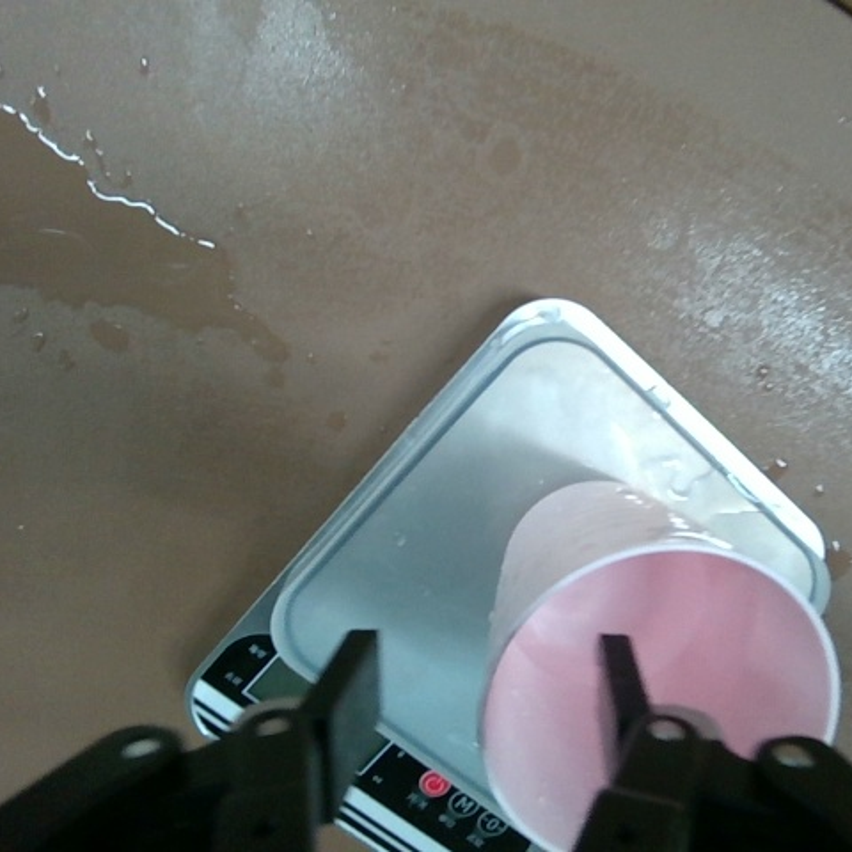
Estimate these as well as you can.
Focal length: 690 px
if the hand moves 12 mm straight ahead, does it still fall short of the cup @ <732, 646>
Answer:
yep
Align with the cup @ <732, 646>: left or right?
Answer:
right
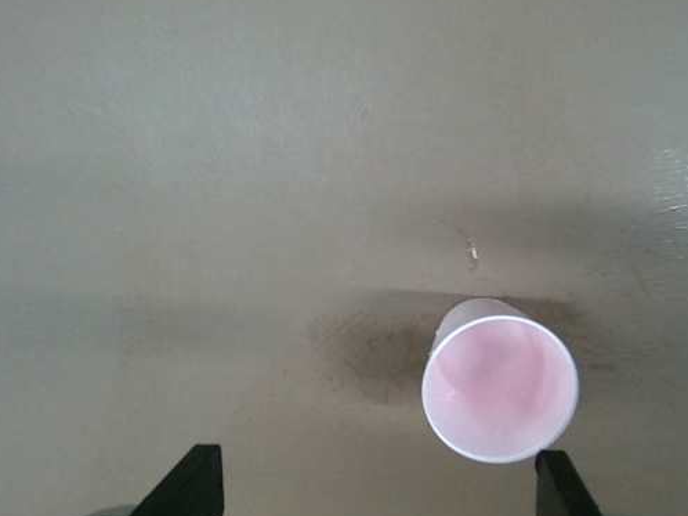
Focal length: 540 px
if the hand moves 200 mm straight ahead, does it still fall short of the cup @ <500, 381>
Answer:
nope
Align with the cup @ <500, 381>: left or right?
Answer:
right
